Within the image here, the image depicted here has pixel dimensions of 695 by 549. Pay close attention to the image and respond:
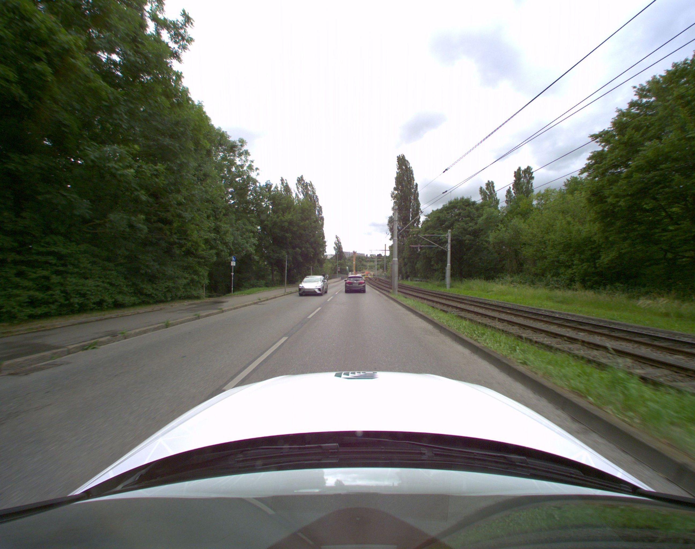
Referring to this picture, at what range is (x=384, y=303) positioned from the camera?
13.1m

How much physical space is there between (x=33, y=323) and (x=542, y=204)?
4449 cm

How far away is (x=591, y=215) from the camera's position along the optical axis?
55.3ft

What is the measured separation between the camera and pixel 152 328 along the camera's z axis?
7.29 meters

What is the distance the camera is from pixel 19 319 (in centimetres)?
678

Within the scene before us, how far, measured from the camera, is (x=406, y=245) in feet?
180

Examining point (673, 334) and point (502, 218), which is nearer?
point (673, 334)

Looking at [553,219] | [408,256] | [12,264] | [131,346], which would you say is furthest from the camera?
[408,256]

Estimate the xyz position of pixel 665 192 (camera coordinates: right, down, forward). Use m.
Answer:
(15.38, -3.89, 12.75)

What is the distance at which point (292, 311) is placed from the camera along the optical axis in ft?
36.0

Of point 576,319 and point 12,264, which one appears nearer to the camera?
point 12,264

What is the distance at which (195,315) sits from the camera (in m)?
9.30

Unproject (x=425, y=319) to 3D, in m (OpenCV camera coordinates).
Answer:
(2.36, 1.46, 8.35)

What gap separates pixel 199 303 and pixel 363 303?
8.07 meters

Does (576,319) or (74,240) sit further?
(576,319)

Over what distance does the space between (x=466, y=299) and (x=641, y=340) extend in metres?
13.5

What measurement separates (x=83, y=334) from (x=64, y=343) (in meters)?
0.76

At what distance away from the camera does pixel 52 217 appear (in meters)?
7.70

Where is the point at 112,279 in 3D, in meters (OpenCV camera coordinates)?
(-8.75, 0.25, 9.48)

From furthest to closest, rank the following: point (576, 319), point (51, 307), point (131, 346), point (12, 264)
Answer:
1. point (576, 319)
2. point (51, 307)
3. point (12, 264)
4. point (131, 346)

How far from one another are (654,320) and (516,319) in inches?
201

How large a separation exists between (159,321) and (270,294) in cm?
1106

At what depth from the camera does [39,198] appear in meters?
8.30
